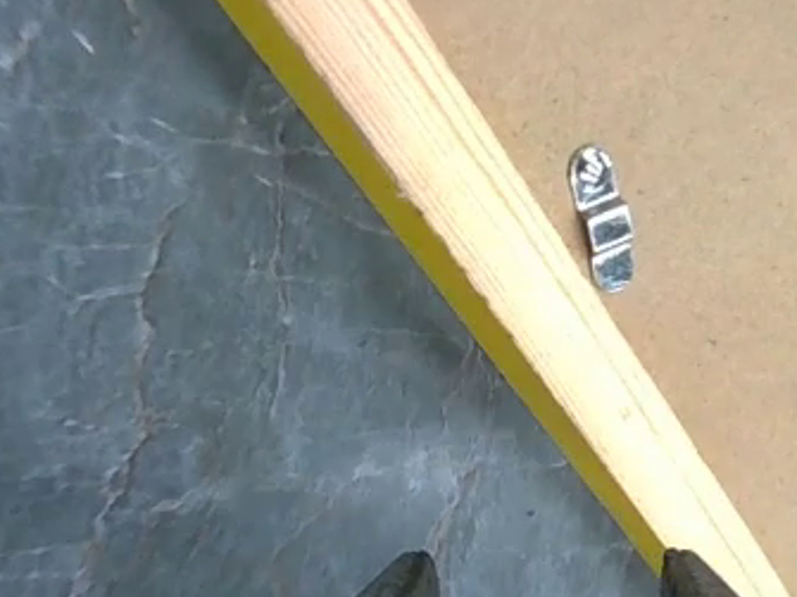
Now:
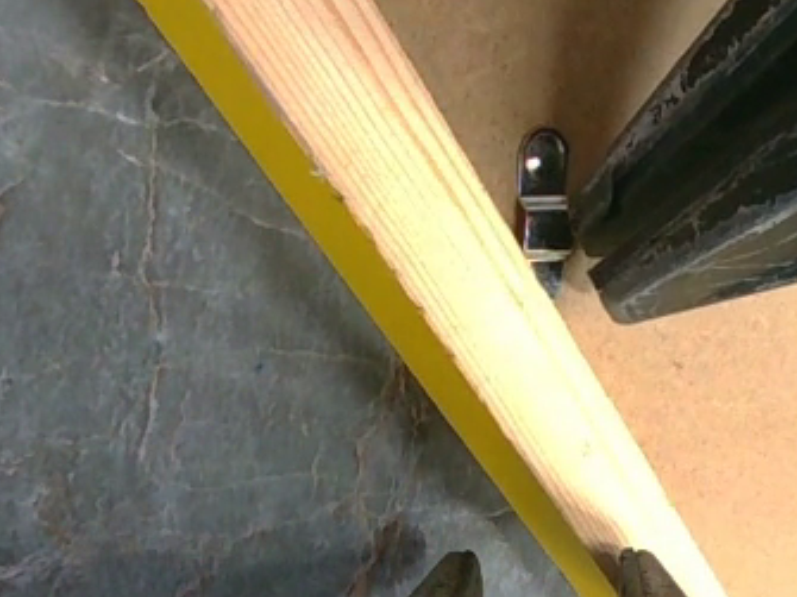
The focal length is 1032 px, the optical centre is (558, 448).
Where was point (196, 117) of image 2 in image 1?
[312, 146]
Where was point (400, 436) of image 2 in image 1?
[478, 399]
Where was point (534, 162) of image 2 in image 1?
[583, 176]
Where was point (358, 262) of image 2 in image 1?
[439, 259]
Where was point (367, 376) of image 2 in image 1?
[450, 350]
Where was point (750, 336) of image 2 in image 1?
[780, 311]
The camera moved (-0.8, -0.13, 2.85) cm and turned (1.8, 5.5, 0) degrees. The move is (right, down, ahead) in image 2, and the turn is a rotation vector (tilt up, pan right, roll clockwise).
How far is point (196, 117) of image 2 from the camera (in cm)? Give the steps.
In image 1: (312, 146)
Lens distortion: small
Without the rotation = (312, 146) rotated by (-1.8, -5.5, 0) degrees = (207, 173)
Shift in y = 173 - 117 = 56 px
Pixels from centre = 173 - 448 = -275 px
Depth = (focal length * move down - pixels from centre * move ahead) / shift = (1032 * (-0.13) - (-275) * 2.85) / 56 = (-134.16 - (-783.75)) / 56 = 649.59 / 56 = 11.6 cm
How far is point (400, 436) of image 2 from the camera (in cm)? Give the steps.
In image 1: (478, 399)
Lens distortion: small
Without the rotation = (478, 399) rotated by (-1.8, -5.5, 0) degrees = (377, 431)
Shift in x = 377 - 400 = -23 px
Pixels from centre = 377 - 558 = -181 px
Depth = (focal length * move right - pixels from centre * move ahead) / shift = (1032 * (-0.8) - (-181) * 2.85) / (-23) = (-825.6 - (-515.85)) / (-23) = -309.75 / (-23) = 13.5 cm
